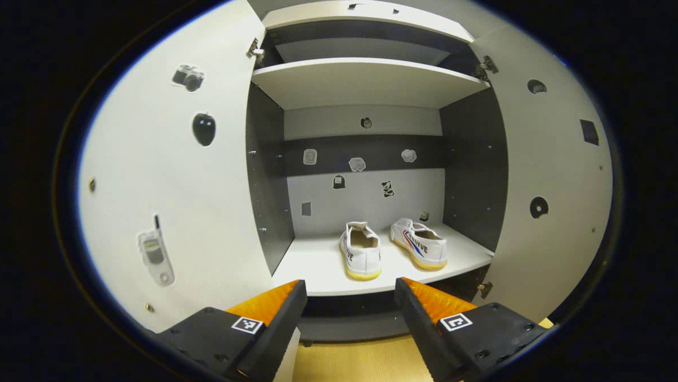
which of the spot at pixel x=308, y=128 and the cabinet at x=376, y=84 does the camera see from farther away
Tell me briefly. The spot at pixel x=308, y=128 lies farther out.
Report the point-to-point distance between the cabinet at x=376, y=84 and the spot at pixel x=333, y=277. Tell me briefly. I get 18.6 inches.
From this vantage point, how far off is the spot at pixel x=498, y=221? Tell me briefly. Roughly 10.5 inches from the viewpoint.
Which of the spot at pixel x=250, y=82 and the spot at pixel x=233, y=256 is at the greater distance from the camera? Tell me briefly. That's the spot at pixel x=250, y=82.
